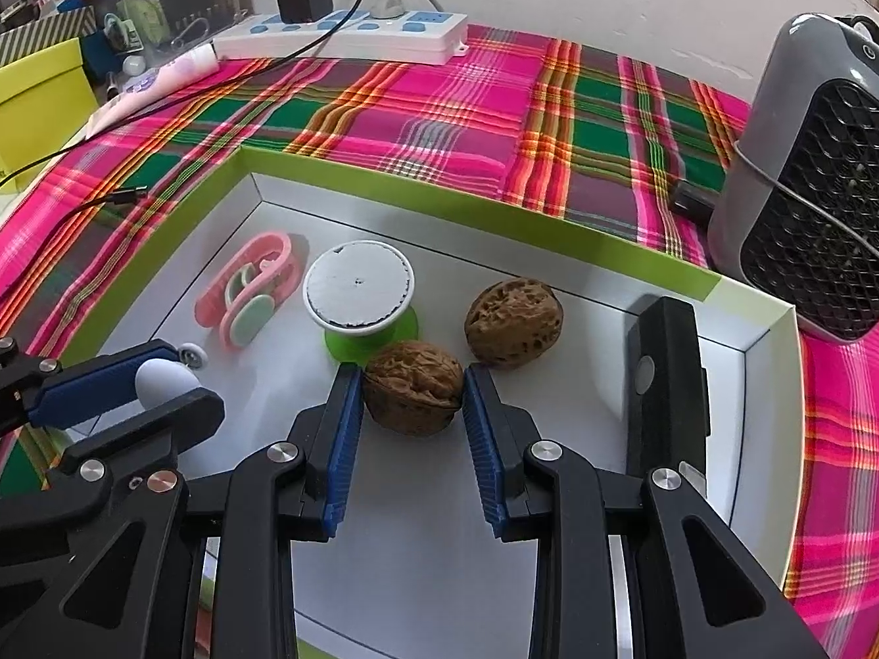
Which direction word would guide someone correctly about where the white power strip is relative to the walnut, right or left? left
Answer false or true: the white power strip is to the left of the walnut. true
